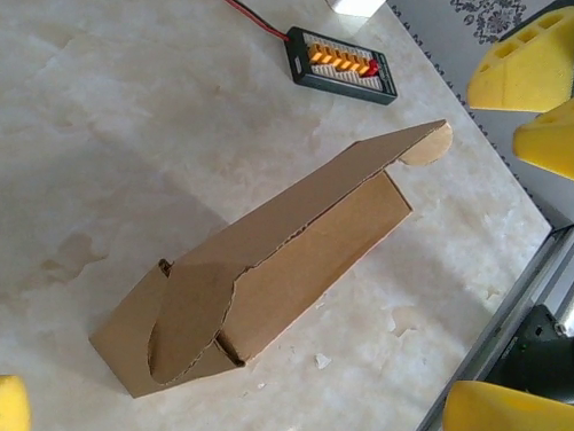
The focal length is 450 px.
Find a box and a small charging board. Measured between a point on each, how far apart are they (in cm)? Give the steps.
Box: at (203, 311), depth ≈ 15.0 cm
Small charging board: at (328, 64), depth ≈ 50.4 cm
Difference across the image ≈ 24.8 cm
Depth difference = 50.4 − 15.0 = 35.4 cm
Straight-line distance = √(difference across the image² + depth difference²) = √(24.8² + 35.4²) = 43.2 cm
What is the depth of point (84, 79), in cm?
37.1
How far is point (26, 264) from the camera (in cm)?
29.8
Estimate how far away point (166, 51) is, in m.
0.424
